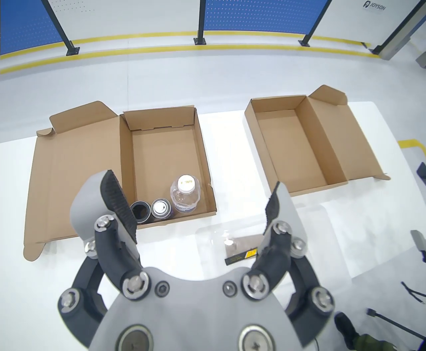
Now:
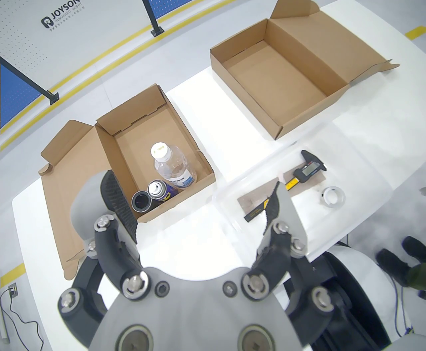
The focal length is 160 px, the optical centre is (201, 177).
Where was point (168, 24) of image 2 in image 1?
[213, 40]
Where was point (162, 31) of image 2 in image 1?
[204, 43]
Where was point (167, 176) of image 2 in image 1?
[177, 203]
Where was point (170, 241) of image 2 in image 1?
[148, 257]
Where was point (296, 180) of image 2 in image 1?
hidden
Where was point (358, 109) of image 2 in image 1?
[346, 201]
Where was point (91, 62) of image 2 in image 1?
[126, 36]
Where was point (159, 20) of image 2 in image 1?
[206, 32]
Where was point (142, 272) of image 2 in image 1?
on the gripper
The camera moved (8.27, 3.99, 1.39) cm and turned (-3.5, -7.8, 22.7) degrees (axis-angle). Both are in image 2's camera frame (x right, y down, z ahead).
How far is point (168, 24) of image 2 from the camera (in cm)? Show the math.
Match in image 1: (213, 40)
Lens distortion: too large to triangulate
Depth ≈ 181.4 cm
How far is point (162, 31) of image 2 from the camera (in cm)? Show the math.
Match in image 1: (204, 43)
Lens distortion: too large to triangulate
Depth ≈ 179.8 cm
